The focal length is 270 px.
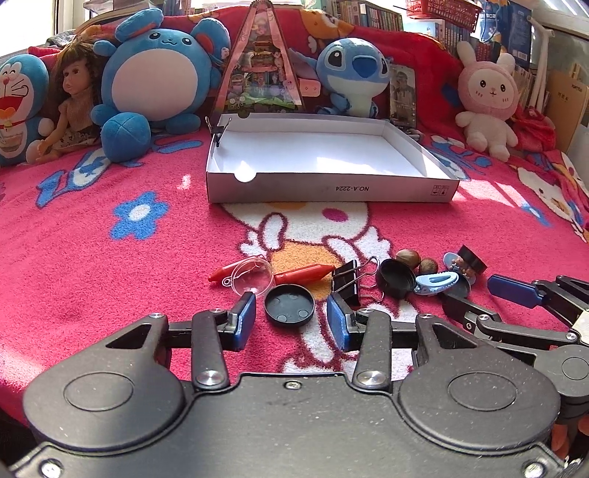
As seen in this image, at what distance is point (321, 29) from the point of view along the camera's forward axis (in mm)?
458

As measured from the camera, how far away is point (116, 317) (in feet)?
0.513

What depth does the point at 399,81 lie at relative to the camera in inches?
20.54

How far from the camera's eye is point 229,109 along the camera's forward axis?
454mm

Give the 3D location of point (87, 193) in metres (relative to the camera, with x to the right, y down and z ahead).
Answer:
(-0.256, -0.047, 0.272)

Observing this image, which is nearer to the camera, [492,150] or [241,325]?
[241,325]

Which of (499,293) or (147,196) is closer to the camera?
(499,293)

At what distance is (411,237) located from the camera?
0.841 feet

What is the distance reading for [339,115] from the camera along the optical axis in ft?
1.468

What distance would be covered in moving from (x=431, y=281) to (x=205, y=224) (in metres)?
0.201

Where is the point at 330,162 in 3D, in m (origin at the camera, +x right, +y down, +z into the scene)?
(0.050, -0.093, 0.359)

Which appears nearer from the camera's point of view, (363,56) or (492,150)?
(363,56)

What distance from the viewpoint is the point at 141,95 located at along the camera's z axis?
0.352 meters

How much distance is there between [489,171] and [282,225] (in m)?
0.452

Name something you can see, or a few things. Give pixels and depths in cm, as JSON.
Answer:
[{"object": "white box", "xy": [412, 189], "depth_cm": 29.3}, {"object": "blanket", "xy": [110, 279], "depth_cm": 18.0}, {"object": "flat black lid", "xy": [290, 306], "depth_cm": 17.8}]

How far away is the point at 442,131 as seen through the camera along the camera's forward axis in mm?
558

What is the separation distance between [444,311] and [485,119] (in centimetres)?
56.8

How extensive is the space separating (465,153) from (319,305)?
0.501 metres
